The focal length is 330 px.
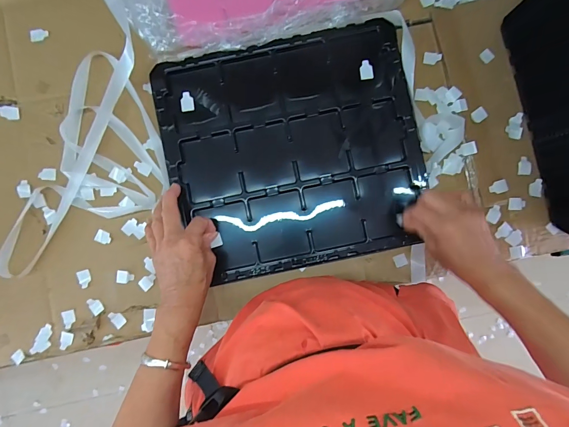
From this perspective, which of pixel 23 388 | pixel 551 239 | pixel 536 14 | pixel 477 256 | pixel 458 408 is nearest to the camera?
pixel 458 408

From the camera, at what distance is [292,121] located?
0.491m

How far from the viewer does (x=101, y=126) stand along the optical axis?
487 mm

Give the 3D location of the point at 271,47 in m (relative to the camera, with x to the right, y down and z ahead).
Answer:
(-0.020, -0.249, 0.496)

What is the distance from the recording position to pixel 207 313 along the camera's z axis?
1.629ft

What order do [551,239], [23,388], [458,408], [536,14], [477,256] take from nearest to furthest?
[458,408] < [477,256] < [536,14] < [551,239] < [23,388]

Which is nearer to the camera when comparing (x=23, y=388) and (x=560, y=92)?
(x=560, y=92)

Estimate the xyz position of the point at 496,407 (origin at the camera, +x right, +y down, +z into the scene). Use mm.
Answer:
(96, 88, 150)

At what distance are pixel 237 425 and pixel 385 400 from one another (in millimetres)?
82

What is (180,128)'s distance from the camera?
50.1 centimetres

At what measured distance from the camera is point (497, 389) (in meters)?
0.159

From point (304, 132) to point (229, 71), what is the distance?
145 millimetres

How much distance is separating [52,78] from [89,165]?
0.545 feet

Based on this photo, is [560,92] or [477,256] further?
[560,92]

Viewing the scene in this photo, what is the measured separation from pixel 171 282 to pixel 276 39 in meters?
0.373

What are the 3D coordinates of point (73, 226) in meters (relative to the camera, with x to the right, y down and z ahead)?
(-0.322, 0.019, 0.504)

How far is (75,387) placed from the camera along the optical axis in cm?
127.4

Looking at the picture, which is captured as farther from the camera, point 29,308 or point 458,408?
point 29,308

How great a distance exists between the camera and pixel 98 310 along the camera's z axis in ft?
1.642

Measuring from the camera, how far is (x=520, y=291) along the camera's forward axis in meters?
0.365

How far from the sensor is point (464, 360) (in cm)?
18.3

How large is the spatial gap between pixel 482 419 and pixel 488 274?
27.2cm

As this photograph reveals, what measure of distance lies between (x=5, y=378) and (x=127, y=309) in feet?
4.045
